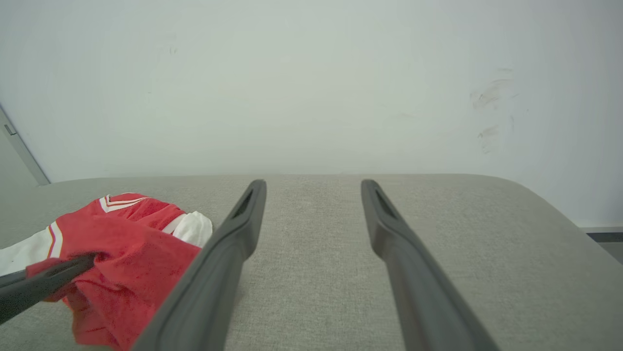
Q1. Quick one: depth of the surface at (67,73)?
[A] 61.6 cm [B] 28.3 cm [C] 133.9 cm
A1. A

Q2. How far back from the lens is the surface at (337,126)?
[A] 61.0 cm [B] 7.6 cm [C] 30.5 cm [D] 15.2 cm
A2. A

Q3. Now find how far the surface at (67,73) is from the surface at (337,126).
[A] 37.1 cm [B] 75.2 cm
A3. B

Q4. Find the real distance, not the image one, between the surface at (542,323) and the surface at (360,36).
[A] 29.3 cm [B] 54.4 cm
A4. B

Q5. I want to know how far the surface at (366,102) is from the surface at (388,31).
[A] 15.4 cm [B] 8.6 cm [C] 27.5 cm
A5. A

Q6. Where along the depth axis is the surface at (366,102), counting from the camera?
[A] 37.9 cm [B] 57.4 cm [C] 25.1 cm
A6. B

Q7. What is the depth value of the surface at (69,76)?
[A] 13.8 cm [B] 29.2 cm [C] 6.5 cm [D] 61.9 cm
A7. D

